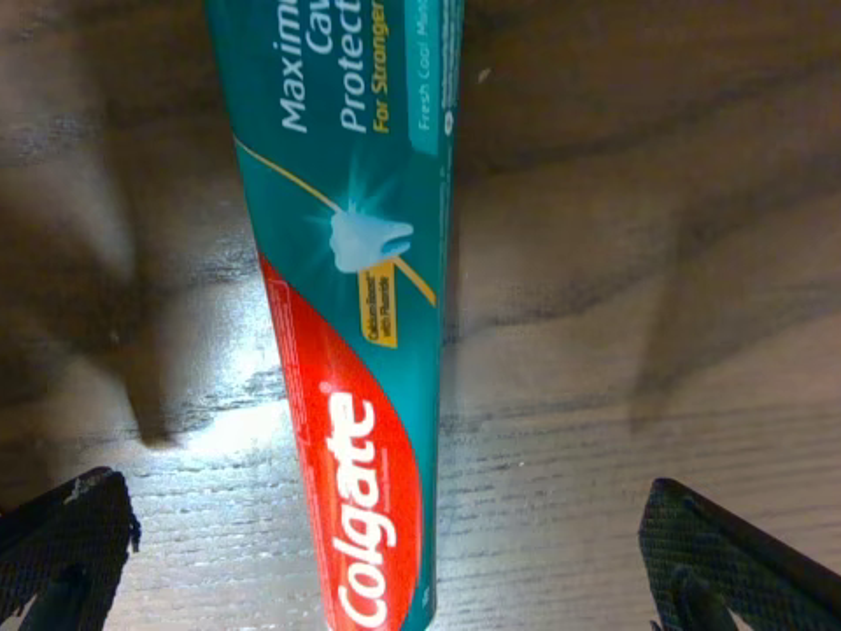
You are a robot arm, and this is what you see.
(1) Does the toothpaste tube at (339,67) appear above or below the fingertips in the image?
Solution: above
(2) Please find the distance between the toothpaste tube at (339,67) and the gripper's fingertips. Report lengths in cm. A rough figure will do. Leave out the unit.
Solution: 7
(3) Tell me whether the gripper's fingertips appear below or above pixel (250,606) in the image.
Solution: above
